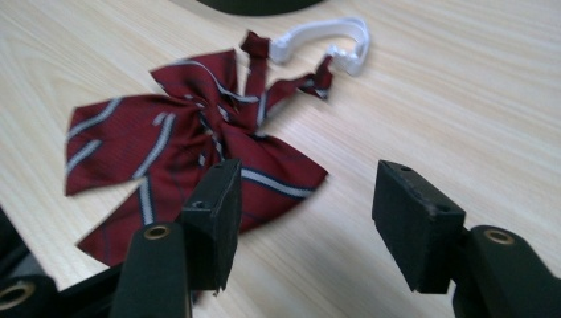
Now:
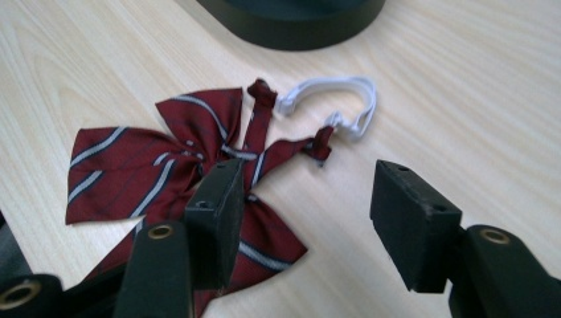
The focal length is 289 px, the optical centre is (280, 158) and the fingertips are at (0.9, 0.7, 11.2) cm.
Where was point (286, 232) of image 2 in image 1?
[302, 160]
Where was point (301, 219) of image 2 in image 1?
[314, 150]
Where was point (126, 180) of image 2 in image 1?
[126, 144]
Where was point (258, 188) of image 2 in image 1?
[265, 126]
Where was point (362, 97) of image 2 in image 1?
[354, 37]
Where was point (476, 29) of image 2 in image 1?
out of view
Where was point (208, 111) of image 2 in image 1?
[203, 67]
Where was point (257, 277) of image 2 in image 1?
[279, 207]
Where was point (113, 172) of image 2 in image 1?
[112, 141]
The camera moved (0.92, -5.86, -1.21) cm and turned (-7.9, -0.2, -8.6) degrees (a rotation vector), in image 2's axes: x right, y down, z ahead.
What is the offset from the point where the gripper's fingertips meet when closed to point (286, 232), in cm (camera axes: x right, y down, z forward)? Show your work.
Same point in image 1: (302, 160)
Lens distortion: small
Corrected for the turn = (302, 160) rotated by (7.9, 0.2, 8.6) degrees = (306, 123)
Parallax in y = 123 - 232 = -109 px
Pixels from centre = 123 - 158 = -35 px
Depth = (focal length * move down - pixels from centre * move ahead) / parallax = (289 * (-5.86) - (-35) * (-1.21)) / (-109) = (-1693.54 - 42.35) / (-109) = -1735.89 / (-109) = 15.9 cm
Right of the camera = (x - centre x) * depth / focal length = (286 - 280) * 15.9 / 289 = 0.3 cm
Down from the camera = (y - centre y) * depth / focal length = (232 - 158) * 15.9 / 289 = 4.1 cm
Offset = (right, down, depth) - fingertips = (0.3, 4.1, 15.9) - (0.9, 0.7, 11.2) = (-0.6, 3.4, 4.7) cm
Between the fingers? no
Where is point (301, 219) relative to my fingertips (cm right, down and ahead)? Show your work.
Same point in image 1: (314, 150)
Lens distortion: small
Corrected for the turn = (314, 150) rotated by (7.9, 0.2, 8.6) degrees = (319, 115)
Parallax in y = 115 - 219 = -104 px
Pixels from centre = 115 - 158 = -43 px
Depth = (focal length * move down - pixels from centre * move ahead) / parallax = (289 * (-5.86) - (-43) * (-1.21)) / (-104) = (-1693.54 - 52.03) / (-104) = -1745.57 / (-104) = 16.8 cm
Right of the camera = (x - centre x) * depth / focal length = (301 - 280) * 16.8 / 289 = 1.2 cm
Down from the camera = (y - centre y) * depth / focal length = (219 - 158) * 16.8 / 289 = 3.5 cm
Offset = (right, down, depth) - fingertips = (1.2, 3.5, 16.8) - (0.9, 0.7, 11.2) = (0.3, 2.8, 5.6) cm
Between the fingers? no
